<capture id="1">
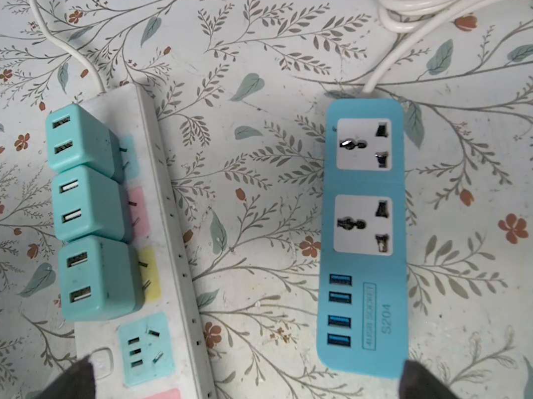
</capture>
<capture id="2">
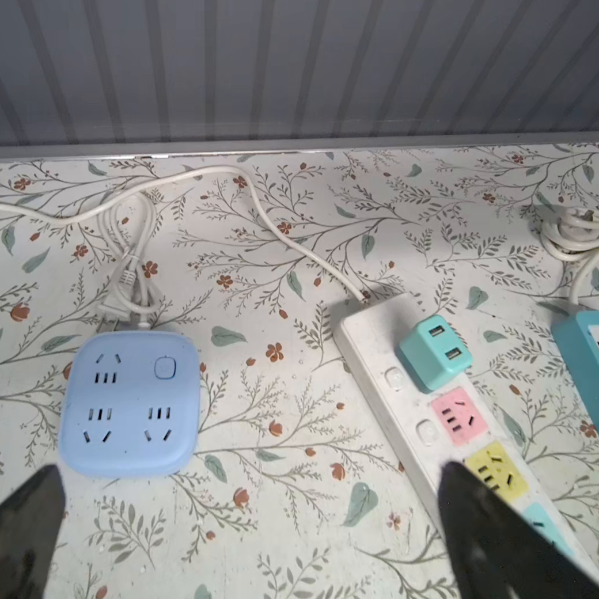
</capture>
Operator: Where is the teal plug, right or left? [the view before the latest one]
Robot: left
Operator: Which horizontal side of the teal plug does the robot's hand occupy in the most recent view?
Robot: left
